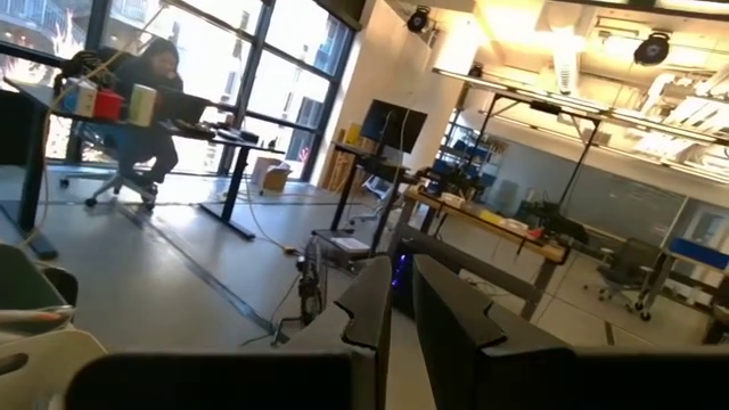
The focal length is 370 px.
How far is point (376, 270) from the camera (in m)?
0.092
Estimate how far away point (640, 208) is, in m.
4.512
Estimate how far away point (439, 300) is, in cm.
7.7
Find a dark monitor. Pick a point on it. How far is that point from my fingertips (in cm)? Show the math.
Where the fingertips would meet: pixel (407, 267), depth ≈ 10.9 cm
Dark monitor: pixel (393, 124), depth ≈ 313.2 cm
Ahead = object depth - fingertip depth = 313.2 - 10.9 = 302.3 cm
Right of the fingertips ≈ 17.5 cm
Down from the fingertips ≈ -69.5 cm
Distance = sqrt(ahead^2 + right^2 + down^2) = sqrt(302.3^2 + 17.5^2 + (-69.5)^2) = 310.7 cm
